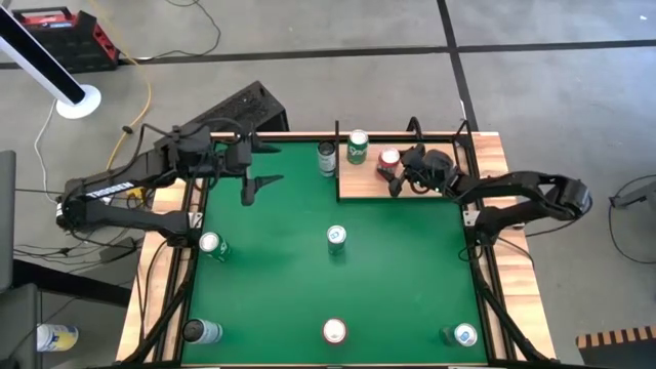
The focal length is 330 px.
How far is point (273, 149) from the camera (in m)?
0.746
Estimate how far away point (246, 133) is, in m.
0.711
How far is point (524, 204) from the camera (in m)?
0.799
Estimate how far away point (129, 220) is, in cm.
79.9
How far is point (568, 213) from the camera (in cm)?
66.6
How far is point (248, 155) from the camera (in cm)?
65.2
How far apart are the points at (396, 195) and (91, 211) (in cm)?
76.1
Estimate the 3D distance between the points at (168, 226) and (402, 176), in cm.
66.9
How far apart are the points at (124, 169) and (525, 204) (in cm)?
90.4
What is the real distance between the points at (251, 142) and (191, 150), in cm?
15.5
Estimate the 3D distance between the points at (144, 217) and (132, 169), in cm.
23.7
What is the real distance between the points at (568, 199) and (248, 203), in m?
0.659
